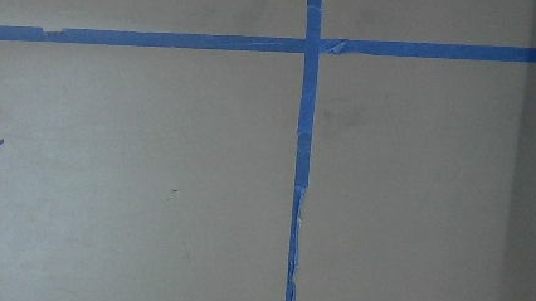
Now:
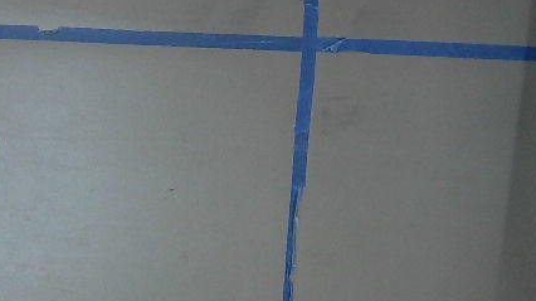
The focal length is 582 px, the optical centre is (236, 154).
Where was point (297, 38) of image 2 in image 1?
[300, 39]
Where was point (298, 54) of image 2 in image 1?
[301, 56]
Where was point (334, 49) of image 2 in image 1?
[336, 51]
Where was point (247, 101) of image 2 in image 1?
[250, 102]
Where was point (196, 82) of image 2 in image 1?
[200, 83]
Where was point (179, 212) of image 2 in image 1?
[182, 212]
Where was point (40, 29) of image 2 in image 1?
[44, 30]
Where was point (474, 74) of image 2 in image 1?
[477, 76]
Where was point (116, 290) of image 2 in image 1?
[119, 290]
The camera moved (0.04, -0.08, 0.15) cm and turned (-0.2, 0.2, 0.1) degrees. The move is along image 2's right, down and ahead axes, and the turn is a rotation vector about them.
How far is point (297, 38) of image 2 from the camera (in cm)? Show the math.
Same point in image 1: (300, 39)
Lens distortion: small
With the camera's turn undone = (300, 39) rotated by (0.2, -0.2, -0.1) degrees = (298, 37)
Parallax in x = 298 - 297 = 1 px, too small to triangulate
Depth ≈ 40.8 cm
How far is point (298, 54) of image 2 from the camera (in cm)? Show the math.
Same point in image 1: (301, 56)
Lens distortion: small
With the camera's turn undone = (301, 56) rotated by (0.2, -0.2, -0.1) degrees = (299, 54)
Parallax in x = 299 - 298 = 1 px, too small to triangulate
Depth ≈ 41.1 cm
